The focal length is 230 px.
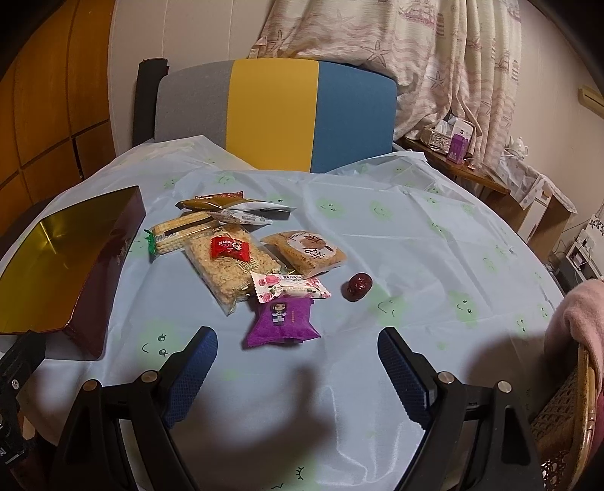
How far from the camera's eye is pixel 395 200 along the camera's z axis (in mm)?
428

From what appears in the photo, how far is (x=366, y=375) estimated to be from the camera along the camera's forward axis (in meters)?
0.169

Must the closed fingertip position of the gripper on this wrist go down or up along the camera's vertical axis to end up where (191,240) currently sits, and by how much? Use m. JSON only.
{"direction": "up", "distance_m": 0.063}

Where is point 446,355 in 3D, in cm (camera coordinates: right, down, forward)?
(15.0, 9.1, 18.3)

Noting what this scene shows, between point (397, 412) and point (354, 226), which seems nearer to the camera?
point (397, 412)

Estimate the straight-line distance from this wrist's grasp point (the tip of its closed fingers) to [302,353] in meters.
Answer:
0.064

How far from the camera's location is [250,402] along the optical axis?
0.146 m

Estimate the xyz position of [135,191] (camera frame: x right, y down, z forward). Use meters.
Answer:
(-0.242, -0.109, 0.276)

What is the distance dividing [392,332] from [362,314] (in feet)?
0.394

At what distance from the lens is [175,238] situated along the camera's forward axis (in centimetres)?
25.2

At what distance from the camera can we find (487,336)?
19.7cm

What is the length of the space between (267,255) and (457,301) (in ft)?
0.788

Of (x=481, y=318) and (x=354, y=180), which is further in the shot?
(x=354, y=180)

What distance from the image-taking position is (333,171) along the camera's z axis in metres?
0.923

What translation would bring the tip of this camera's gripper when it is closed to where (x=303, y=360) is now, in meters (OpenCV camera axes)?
(0.005, 0.042, 0.047)

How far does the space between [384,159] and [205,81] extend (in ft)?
2.789

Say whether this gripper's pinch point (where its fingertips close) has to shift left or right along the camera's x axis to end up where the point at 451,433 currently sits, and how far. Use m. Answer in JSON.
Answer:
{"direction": "right", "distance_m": 0.042}

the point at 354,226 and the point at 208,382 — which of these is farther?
the point at 354,226

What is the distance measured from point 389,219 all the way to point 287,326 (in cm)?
28.6

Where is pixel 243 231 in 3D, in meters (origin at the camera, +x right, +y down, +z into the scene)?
(-0.063, -0.039, 0.269)

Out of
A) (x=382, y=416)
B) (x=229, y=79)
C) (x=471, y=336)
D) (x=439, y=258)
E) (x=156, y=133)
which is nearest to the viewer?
(x=382, y=416)

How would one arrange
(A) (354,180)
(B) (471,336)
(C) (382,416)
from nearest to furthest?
(C) (382,416), (B) (471,336), (A) (354,180)

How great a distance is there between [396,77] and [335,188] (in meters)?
0.896

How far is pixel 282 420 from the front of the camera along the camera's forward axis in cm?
13.8

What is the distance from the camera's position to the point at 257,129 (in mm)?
845

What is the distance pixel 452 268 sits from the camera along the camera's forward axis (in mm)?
286

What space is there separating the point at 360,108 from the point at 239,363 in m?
1.032
